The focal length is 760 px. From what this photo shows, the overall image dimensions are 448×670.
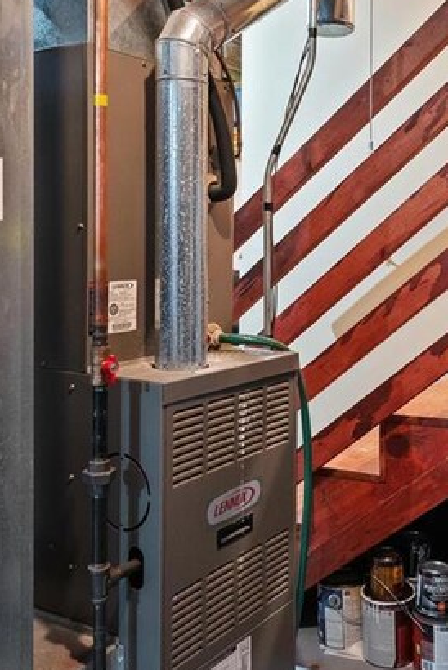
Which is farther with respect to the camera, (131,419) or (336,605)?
(336,605)

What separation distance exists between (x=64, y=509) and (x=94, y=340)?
48cm

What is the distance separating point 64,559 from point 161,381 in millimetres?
534

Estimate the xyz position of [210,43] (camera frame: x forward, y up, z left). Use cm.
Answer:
(172, 68, 3)

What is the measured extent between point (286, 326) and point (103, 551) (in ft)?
5.73

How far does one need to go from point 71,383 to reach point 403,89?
2.08 m

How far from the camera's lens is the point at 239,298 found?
360 centimetres

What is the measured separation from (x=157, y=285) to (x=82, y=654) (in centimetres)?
78

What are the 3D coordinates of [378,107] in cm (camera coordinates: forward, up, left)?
(318, 101, -68)

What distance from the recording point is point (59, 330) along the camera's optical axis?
1809 millimetres

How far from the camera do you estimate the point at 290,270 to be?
11.9 ft

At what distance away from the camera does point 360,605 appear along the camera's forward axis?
2.83 meters

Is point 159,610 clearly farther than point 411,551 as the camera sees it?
No

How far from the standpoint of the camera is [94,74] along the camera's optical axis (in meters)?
1.60

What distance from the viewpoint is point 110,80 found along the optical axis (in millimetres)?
1729

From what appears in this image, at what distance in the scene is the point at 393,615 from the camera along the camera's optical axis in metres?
2.67

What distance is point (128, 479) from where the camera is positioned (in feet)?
5.45

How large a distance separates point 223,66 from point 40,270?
735mm

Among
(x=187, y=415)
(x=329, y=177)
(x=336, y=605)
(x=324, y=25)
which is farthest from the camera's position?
(x=329, y=177)

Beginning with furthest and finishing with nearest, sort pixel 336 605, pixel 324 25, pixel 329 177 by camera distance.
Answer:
pixel 329 177 > pixel 336 605 > pixel 324 25

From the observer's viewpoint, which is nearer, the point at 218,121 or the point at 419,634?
the point at 218,121

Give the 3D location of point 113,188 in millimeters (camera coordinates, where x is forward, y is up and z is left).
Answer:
(1765, 344, 248)

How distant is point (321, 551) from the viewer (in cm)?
263
